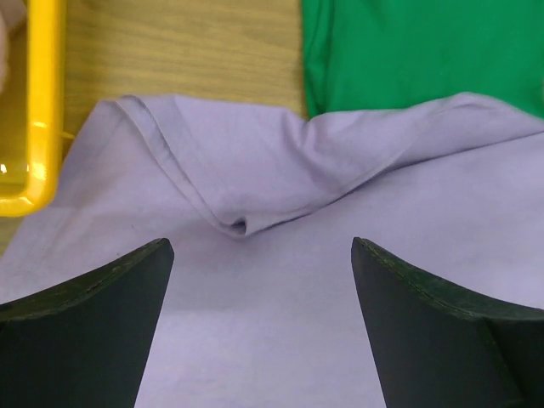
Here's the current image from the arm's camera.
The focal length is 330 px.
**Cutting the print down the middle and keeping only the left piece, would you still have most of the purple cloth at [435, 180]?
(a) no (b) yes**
(a) no

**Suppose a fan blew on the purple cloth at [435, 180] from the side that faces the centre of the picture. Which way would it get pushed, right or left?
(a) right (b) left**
(a) right

